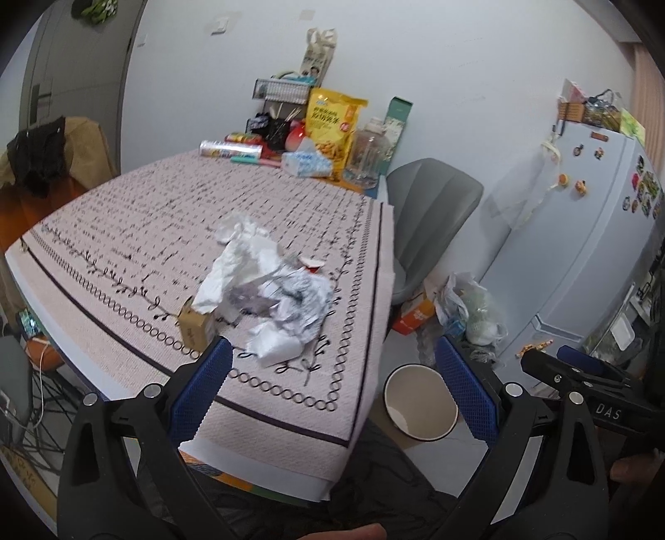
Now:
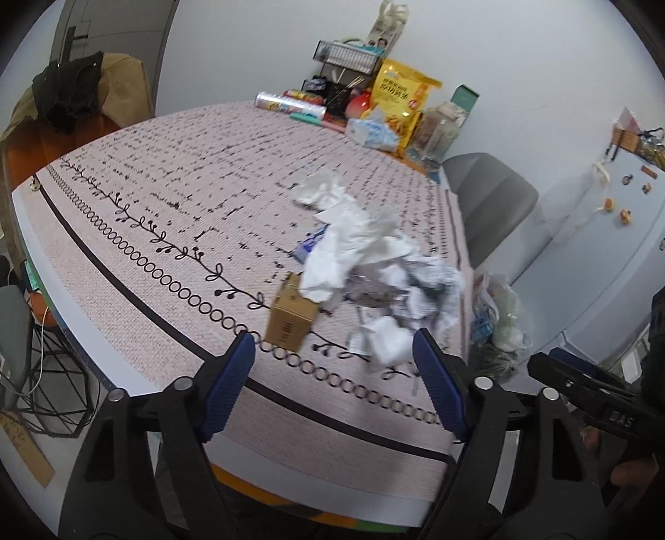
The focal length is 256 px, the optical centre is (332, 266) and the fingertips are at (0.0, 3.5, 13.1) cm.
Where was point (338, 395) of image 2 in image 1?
[237, 384]
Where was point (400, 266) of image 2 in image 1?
[273, 281]
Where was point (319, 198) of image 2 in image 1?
[235, 236]
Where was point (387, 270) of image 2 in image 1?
[263, 285]
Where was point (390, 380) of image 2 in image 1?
[282, 373]
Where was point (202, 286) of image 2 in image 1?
[145, 313]
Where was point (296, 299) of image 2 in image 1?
[190, 313]
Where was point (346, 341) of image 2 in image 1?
[245, 344]
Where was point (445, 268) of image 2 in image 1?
[303, 278]
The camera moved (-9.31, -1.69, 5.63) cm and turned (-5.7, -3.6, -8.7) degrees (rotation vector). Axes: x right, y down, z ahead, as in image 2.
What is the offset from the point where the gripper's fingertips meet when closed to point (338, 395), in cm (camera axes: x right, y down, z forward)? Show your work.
In image 1: (237, 384)
Lens distortion: too large to triangulate
Depth by eye ~ 16.4 cm
Right of the camera ~ 0.4 cm
Down from the camera ~ 9.1 cm
From the fingertips = (right, down, depth) - fingertips = (0.4, 9.1, 16.4) - (0.0, 3.5, 13.1) = (0.4, 5.6, 3.3) cm
Is that point where the fingertips would close? no
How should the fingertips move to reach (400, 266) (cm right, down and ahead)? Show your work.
In image 1: (273, 281)
Lens distortion: small
Without the rotation = (273, 281) rotated by (5.7, 3.6, 8.7) degrees = (290, 248)
Shift in x = 290 - 400 = -110 px
Pixels from centre = 290 - 332 = -42 px
Depth = (focal length * move right - pixels from centre * move ahead) / shift = (256 * (-9.31) - (-42) * 5.63) / (-110) = (-2383.36 - (-236.46)) / (-110) = -2146.9 / (-110) = 19.5 cm
Right of the camera ~ 5.3 cm
Down from the camera ~ 0.1 cm
From the fingertips = (right, down, depth) - fingertips = (5.3, 0.1, 19.5) - (0.0, 3.5, 13.1) = (5.3, -3.4, 6.4) cm
Is that point where the fingertips would close? no
